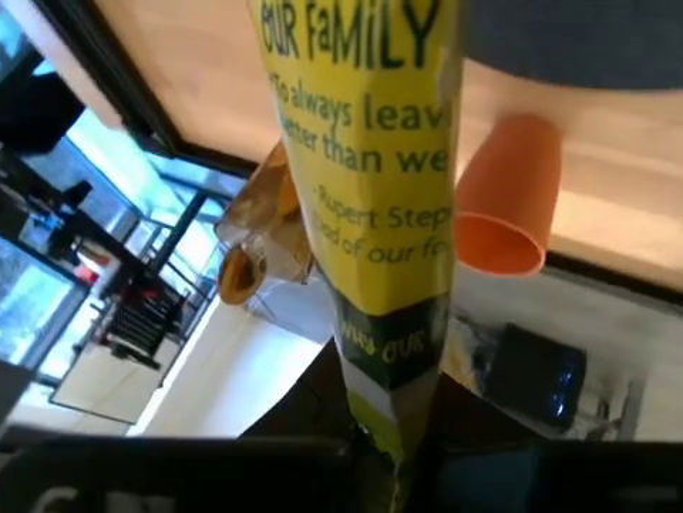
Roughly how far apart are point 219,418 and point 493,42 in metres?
4.88

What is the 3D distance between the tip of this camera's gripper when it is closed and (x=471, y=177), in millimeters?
246

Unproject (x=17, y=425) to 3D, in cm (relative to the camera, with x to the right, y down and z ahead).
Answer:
(-249.9, 130.2, 336.9)

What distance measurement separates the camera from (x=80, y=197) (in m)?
2.70

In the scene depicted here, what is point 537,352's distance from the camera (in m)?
2.78

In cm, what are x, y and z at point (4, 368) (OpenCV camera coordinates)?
(-260.7, 86.5, 338.0)

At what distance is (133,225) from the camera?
4.07 metres

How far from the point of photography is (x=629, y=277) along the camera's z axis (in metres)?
0.46

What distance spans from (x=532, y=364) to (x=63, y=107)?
2858 mm

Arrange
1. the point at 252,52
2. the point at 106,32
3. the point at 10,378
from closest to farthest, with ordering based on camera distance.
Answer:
the point at 252,52
the point at 106,32
the point at 10,378

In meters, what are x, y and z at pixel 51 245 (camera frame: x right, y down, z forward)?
(-1.403, -0.052, 2.139)

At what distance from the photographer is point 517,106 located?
1.124 feet

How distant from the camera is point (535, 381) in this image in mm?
2696

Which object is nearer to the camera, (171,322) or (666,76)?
(666,76)

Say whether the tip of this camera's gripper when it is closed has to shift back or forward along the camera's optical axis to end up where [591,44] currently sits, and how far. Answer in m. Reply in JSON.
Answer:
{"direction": "forward", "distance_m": 0.166}

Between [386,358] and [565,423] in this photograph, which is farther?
[565,423]

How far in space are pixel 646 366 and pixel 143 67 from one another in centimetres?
290.3

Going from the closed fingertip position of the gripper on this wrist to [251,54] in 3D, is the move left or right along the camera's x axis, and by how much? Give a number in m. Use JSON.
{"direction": "left", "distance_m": 0.087}

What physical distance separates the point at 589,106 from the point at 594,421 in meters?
3.20

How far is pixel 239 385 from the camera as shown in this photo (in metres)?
4.76

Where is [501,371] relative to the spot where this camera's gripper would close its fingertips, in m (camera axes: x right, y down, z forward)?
(0.928, 0.651, 2.627)

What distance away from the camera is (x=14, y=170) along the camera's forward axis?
5.151ft

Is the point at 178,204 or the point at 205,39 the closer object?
the point at 205,39

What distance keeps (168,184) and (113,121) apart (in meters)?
2.81

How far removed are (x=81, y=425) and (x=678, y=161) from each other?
459.2 cm

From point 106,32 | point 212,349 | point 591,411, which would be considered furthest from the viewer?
point 212,349

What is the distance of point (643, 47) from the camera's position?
26.5cm
